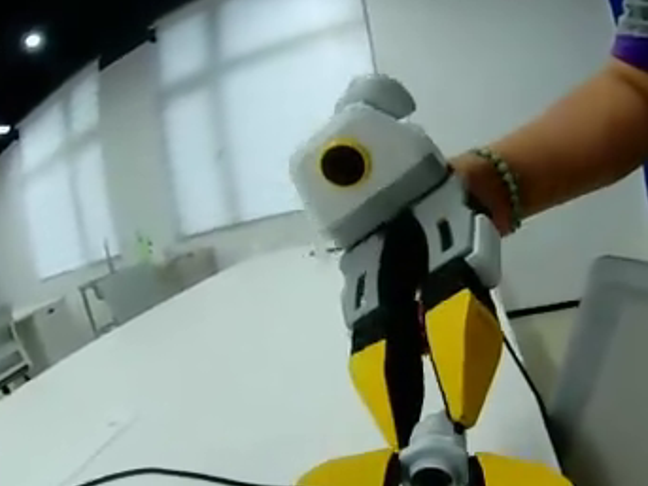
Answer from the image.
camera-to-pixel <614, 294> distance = 26.5 cm.
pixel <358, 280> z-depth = 21.5 cm.
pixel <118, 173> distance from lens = 302.6 cm.
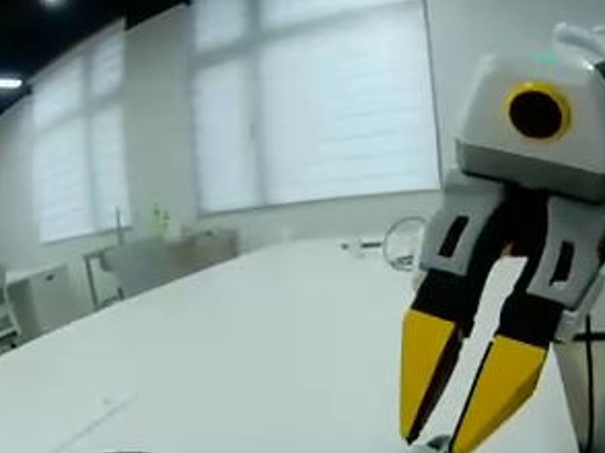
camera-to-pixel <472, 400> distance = 13.8 cm.
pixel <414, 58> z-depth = 231.2 cm.
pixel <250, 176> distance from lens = 282.0 cm.
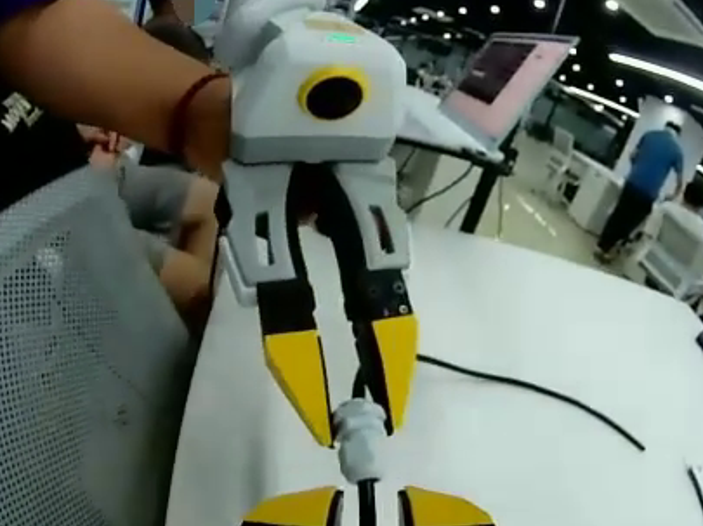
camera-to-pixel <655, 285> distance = 200.4 cm.
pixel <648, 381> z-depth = 40.8 cm.
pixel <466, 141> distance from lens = 54.5 cm.
